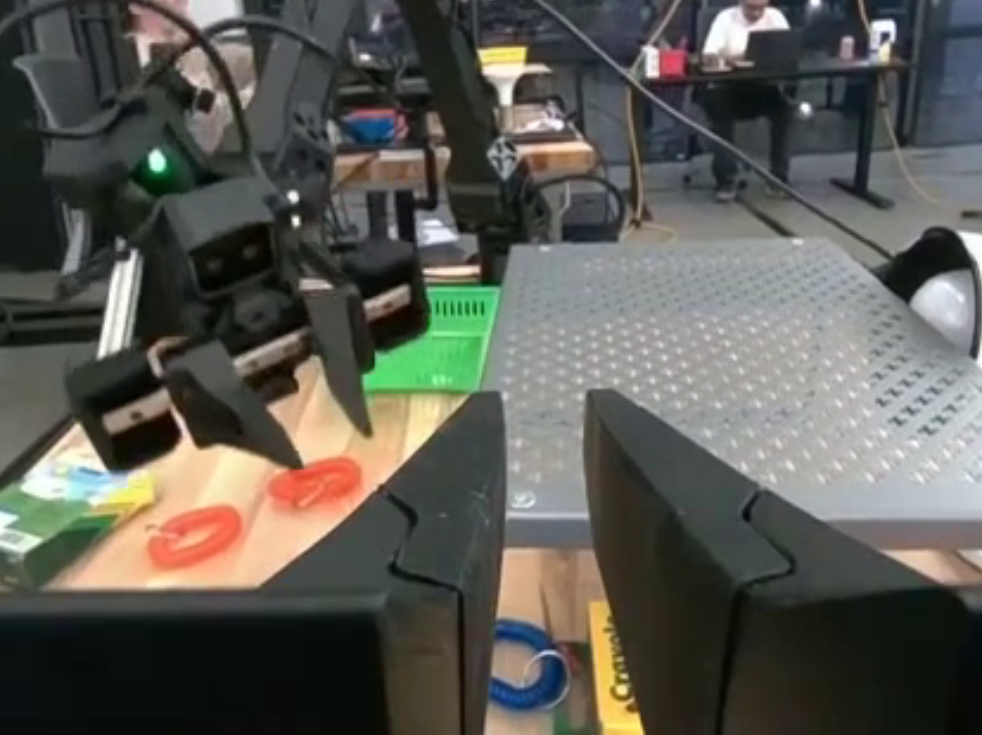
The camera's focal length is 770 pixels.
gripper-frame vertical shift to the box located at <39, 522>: Down: 8.6 inches
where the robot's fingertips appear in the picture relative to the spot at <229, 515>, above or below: Above
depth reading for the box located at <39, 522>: 17.5 inches
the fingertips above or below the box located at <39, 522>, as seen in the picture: Above
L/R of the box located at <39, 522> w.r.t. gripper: Left
